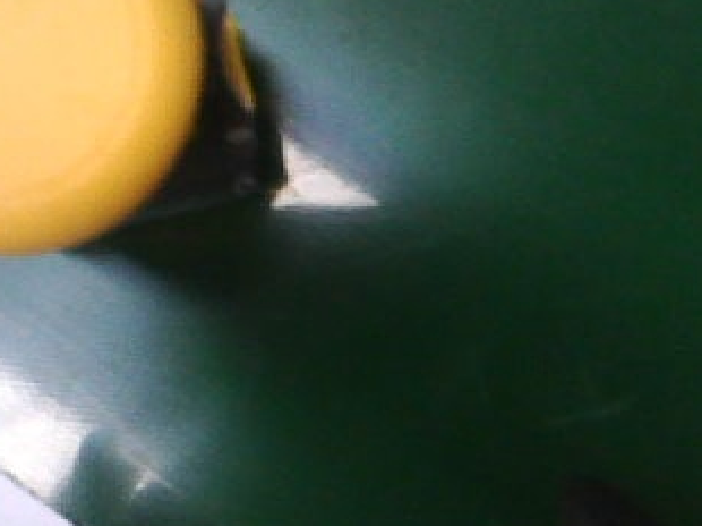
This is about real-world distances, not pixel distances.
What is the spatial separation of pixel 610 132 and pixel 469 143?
2.1 centimetres

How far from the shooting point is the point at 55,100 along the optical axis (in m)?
0.09

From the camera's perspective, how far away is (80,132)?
91mm

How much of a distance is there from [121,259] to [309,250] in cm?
3.0

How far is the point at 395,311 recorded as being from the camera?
0.18m

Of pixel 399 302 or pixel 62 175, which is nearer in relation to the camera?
pixel 62 175

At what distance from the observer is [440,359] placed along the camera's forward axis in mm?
177

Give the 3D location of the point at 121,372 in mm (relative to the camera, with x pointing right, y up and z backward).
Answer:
(-37, -18, -177)

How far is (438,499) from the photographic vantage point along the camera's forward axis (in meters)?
0.18

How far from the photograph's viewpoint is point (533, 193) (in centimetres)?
17.8

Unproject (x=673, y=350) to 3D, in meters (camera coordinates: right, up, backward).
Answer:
(0.049, -0.014, -0.178)

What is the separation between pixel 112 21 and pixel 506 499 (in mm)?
112

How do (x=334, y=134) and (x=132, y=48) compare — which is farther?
(x=334, y=134)

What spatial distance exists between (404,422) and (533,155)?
0.152 ft

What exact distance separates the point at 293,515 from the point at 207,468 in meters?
0.02

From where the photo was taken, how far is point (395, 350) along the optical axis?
6.98 inches

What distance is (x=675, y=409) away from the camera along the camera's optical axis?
0.18 meters

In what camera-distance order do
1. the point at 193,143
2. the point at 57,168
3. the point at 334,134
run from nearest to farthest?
the point at 57,168
the point at 193,143
the point at 334,134

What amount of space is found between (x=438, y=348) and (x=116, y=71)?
9.7 centimetres

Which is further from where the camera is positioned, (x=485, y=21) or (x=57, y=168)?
(x=485, y=21)

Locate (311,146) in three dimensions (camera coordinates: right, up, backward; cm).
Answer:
(-0.6, 1.9, -17.7)

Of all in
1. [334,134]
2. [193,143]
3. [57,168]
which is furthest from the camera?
[334,134]

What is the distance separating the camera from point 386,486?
177 millimetres
